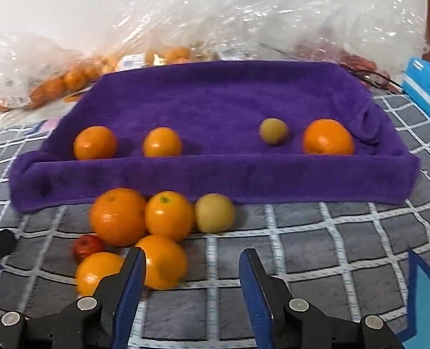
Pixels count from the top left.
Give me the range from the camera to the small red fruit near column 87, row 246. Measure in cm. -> about 15.0 cm
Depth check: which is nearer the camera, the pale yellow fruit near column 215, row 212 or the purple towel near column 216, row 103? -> the pale yellow fruit
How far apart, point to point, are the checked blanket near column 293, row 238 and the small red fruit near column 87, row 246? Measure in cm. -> about 13.5 cm
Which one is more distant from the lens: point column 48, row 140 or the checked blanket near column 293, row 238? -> point column 48, row 140
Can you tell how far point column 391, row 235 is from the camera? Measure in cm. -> about 15.8 cm
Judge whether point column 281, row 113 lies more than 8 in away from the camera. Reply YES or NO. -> YES
